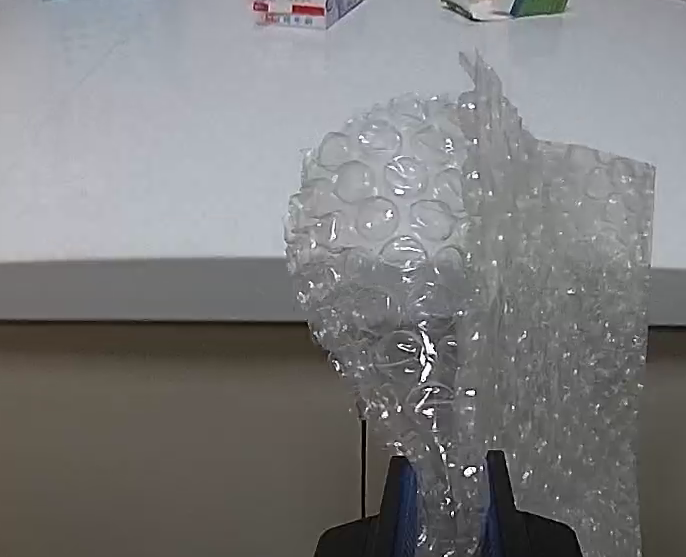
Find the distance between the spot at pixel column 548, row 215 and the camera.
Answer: Around 16.6 cm.
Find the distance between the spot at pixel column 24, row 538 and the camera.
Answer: Around 50.1 cm.
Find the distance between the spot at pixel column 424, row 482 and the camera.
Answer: Around 13.5 cm.
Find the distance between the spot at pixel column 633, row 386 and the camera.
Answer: Around 15.2 cm.
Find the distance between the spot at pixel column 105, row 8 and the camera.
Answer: Around 54.7 cm.
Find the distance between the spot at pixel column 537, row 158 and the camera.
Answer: Around 16.9 cm.
